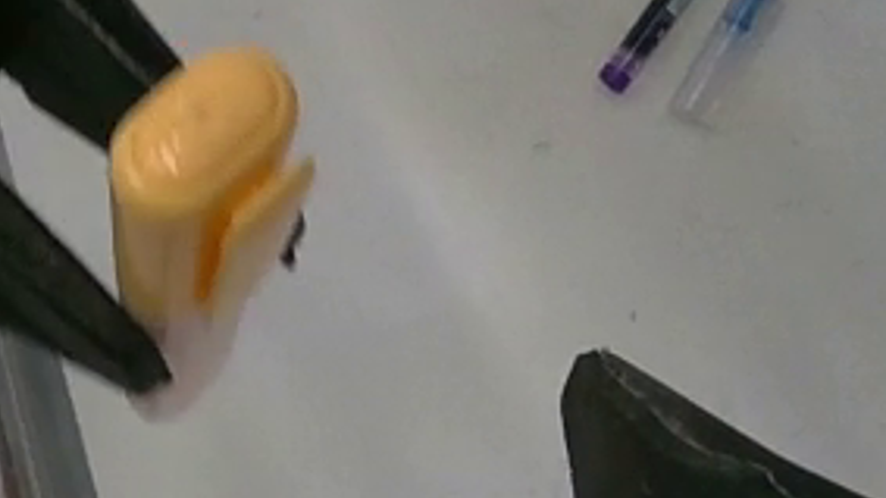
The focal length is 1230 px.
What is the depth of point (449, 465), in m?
0.379
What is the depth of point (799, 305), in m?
0.337
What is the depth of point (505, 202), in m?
0.399
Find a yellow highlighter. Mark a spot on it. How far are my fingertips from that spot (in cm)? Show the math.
Where the fingertips would meet: at (236, 377), depth ~ 14.9 cm
Yellow highlighter: at (208, 189), depth ~ 13.8 cm
Forward = object depth - fingertip depth = 13.8 - 14.9 = -1.1 cm
Right of the fingertips ~ -0.3 cm
Down from the fingertips ~ -2.2 cm
Straight-line distance = sqrt(forward**2 + right**2 + down**2) = sqrt((-1.1)**2 + (-0.3)**2 + (-2.2)**2) = 2.5 cm
